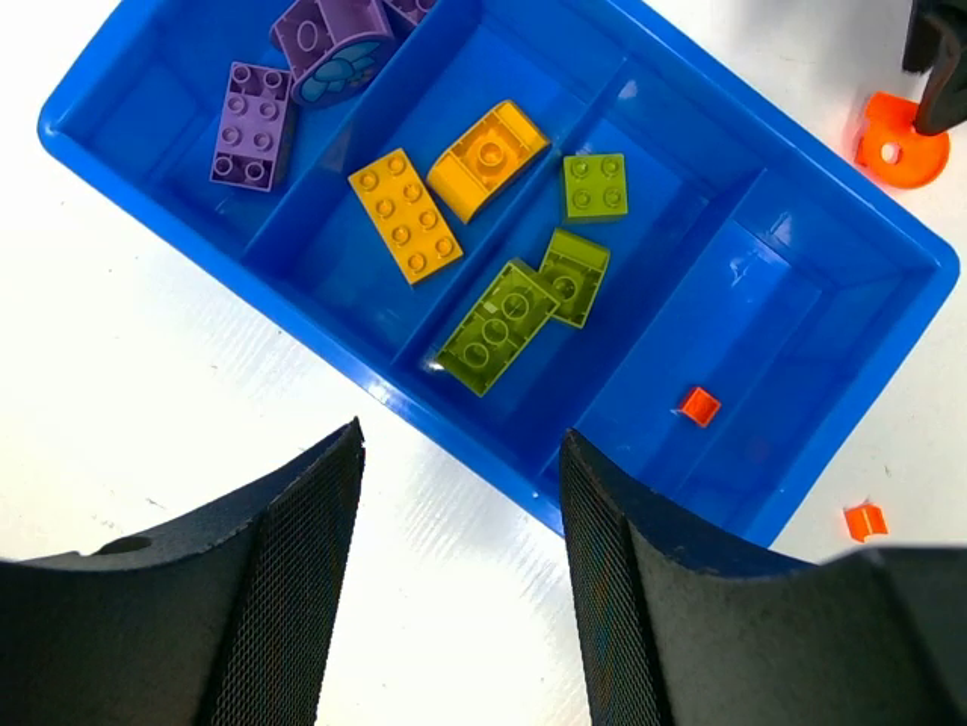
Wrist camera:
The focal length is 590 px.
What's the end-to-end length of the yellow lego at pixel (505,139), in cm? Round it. I'd put the yellow lego at pixel (505,139) at 6 centimeters.
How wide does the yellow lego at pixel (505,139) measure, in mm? About 33 millimeters.
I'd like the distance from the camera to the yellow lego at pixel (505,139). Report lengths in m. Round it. 0.30 meters or so.
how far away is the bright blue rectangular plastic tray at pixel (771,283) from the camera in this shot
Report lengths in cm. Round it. That's 33 centimeters.
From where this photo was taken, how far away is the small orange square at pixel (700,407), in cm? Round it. Estimated at 32 centimeters.
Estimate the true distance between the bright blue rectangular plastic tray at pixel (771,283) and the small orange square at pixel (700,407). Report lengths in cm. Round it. Close to 8 centimeters.
